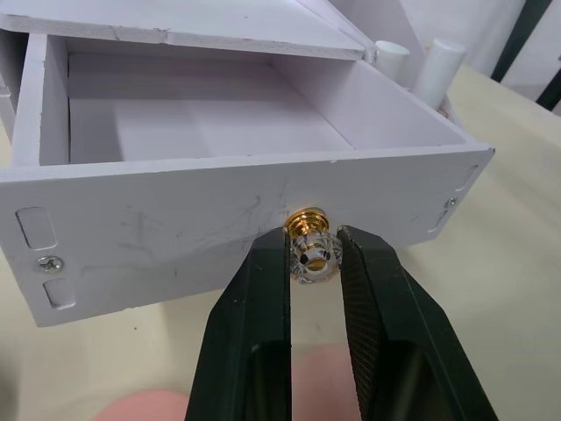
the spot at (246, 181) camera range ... 8.4 cm
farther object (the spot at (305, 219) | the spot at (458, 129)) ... the spot at (458, 129)
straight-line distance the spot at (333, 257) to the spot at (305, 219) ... 1.3 cm
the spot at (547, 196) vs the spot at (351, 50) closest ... the spot at (351, 50)
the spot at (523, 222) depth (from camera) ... 30.7 cm
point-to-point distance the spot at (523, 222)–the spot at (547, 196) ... 7.9 cm
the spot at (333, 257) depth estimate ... 9.1 cm
